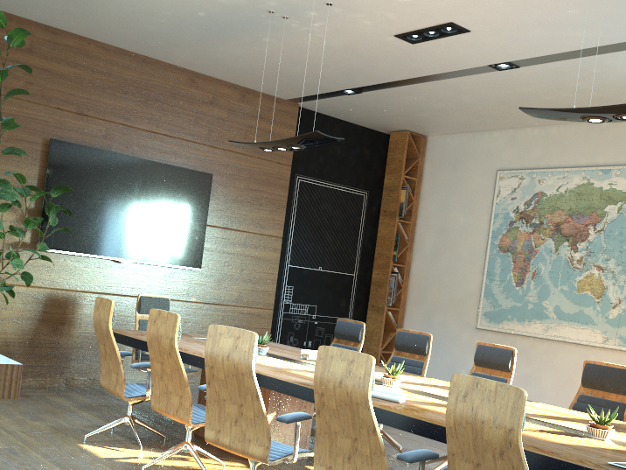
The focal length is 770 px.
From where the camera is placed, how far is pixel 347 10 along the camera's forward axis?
261 inches

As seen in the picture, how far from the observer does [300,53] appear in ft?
26.2

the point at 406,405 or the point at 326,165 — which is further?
the point at 326,165

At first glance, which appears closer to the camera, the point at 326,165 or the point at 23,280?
the point at 23,280

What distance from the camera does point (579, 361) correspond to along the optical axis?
9034mm

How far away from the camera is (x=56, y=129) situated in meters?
8.02

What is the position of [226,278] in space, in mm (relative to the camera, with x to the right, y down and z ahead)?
(-1071, 538, 9479)

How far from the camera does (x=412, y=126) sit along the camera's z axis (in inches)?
422

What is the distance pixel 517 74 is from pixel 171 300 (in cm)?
446

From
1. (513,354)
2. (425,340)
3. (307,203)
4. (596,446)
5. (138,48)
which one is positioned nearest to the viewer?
(596,446)

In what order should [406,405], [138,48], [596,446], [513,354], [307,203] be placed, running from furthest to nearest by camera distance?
[307,203] → [138,48] → [513,354] → [406,405] → [596,446]

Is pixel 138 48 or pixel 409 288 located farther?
pixel 409 288

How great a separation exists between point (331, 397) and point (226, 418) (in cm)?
90

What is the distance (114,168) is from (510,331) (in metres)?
5.17

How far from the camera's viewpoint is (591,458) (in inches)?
139

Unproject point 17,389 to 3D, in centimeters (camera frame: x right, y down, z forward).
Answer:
(-47, 24, 118)

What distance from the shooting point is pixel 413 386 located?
17.9ft

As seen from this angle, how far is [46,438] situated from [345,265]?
589cm

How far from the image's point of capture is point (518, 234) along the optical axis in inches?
389

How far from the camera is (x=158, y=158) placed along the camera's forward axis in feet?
28.9

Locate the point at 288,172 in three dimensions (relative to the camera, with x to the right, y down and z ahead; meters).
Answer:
(-0.32, -0.79, 10.09)

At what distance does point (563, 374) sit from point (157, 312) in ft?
18.7

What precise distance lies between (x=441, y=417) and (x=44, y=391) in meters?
4.92
